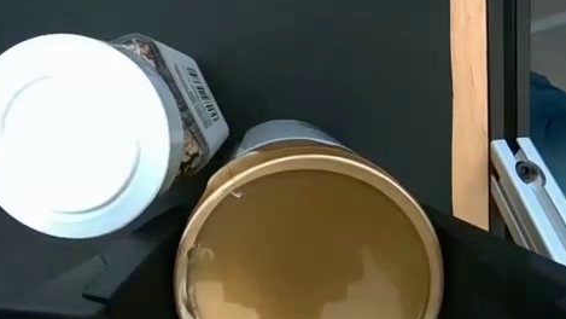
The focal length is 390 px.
Prompt: Give an estimate of the distance between the surface at (x=473, y=289) and the surface at (x=321, y=288). (Unit: centimetres) Roughly is fine. Reply in plain English.
Response: Estimated: 3 cm.

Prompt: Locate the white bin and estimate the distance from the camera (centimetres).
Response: I can't answer that: there isn't a white bin in the photo.

Prompt: Find a white-lidded jar. Give the pixel, then the depth in centimetres.
Response: (x=68, y=133), 8 cm

Prompt: Is a tan-topped tub in the frame? Write 1 for yes and 0 for no.
Response: 1

Prompt: How far is the wooden rail from me, looking through this camera? (Unit: centimetres) Roughly is fine. Reply in plain English.
Response: The camera is 19 cm from the wooden rail.

